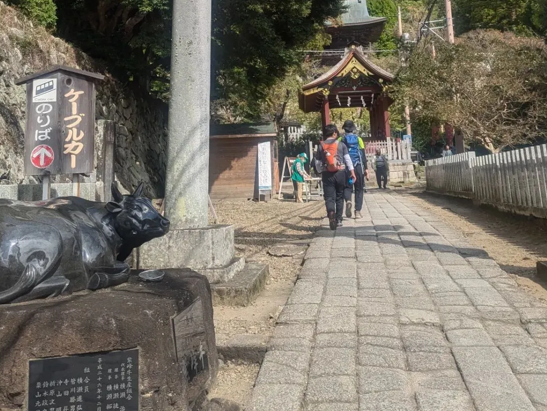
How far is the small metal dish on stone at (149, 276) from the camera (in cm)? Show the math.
Opposite edges: (138, 275), (164, 275)
True size ≈ 14.6 cm
Size in the image = 164 - 138 = 26 px
Focal length ≈ 510 px
Distance = focal length × true size / size in the image = 510 × 14.6 / 26 = 286.4 cm
